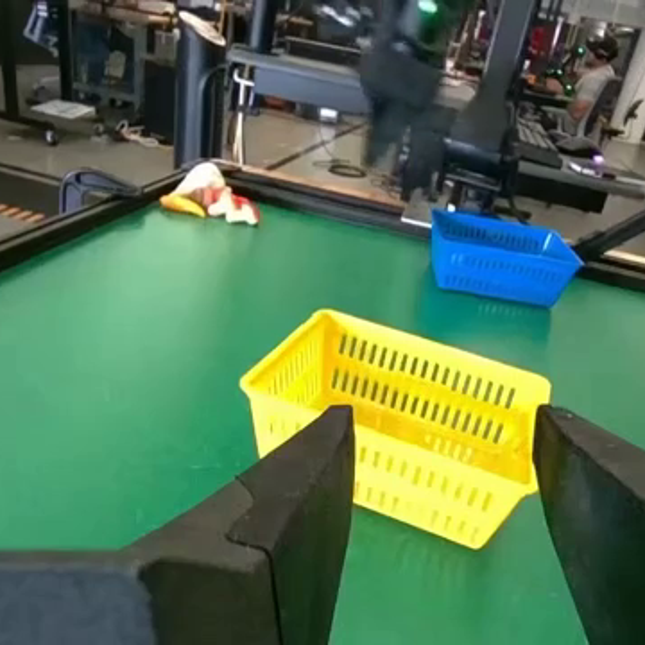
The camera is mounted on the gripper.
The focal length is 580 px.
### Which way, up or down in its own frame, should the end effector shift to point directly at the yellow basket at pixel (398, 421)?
down

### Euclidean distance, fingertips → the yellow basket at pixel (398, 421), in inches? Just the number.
10.9

